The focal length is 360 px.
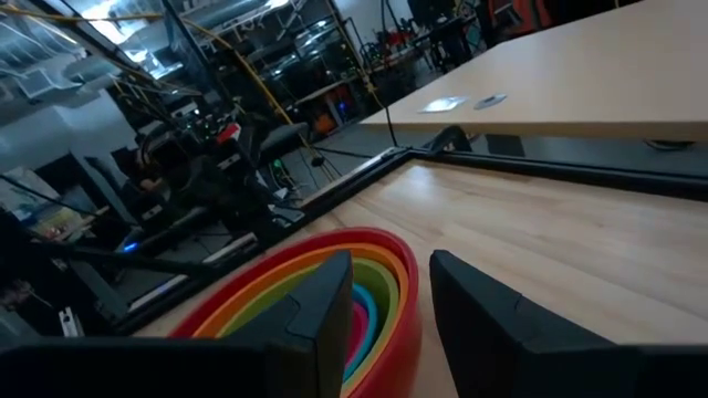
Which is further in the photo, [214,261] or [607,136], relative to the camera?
[214,261]

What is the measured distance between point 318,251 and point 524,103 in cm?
55.2

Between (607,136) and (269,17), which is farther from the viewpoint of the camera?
(269,17)

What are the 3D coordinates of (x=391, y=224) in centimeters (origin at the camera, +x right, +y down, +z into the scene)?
(5.7, 4.0, 58.9)

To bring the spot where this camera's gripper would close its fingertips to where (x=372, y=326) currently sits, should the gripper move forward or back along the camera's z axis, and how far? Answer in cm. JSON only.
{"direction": "forward", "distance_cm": 16.5}

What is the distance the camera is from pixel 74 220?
2380mm

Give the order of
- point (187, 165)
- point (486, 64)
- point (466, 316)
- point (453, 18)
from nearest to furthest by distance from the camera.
point (466, 316), point (187, 165), point (486, 64), point (453, 18)

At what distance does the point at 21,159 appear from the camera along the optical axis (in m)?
3.625

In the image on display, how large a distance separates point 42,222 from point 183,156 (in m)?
2.471

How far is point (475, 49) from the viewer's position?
11.842ft

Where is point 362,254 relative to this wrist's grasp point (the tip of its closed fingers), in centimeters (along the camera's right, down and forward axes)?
(-0.5, 3.3, 23.6)

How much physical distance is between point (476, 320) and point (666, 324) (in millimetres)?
270

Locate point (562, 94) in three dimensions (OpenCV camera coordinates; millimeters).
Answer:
(377, -194, 651)

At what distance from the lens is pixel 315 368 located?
0.061 m

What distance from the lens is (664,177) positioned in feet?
1.191

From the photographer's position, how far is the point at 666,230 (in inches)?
12.68

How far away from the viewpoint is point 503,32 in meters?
3.022

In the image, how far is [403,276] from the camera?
270mm

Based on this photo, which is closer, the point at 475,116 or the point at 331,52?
the point at 475,116

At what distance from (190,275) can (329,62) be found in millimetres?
4389

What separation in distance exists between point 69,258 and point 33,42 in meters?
4.396

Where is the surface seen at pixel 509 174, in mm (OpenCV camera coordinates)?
(236, -41, 552)

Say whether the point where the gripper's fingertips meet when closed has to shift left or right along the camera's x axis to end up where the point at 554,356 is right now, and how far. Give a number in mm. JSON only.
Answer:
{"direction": "right", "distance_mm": 18}

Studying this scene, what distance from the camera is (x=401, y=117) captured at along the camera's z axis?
3.678ft

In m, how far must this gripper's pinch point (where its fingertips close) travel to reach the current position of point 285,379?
0.067

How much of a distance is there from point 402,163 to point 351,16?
13.967 feet

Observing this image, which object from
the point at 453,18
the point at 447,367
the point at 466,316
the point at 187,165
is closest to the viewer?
the point at 466,316
